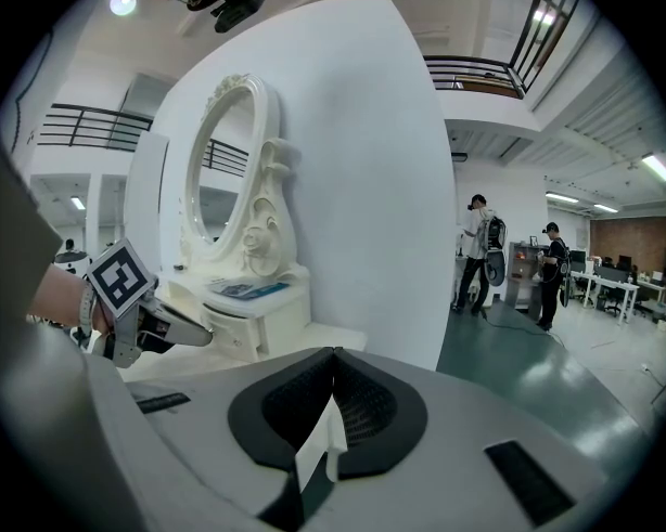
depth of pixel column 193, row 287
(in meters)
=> 0.315m
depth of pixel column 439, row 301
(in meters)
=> 0.268m
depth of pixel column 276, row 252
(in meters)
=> 0.335m
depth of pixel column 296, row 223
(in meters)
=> 0.362m
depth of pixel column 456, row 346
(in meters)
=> 1.435m
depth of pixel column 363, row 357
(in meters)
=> 0.097m
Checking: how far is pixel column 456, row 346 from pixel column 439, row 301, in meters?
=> 1.829m
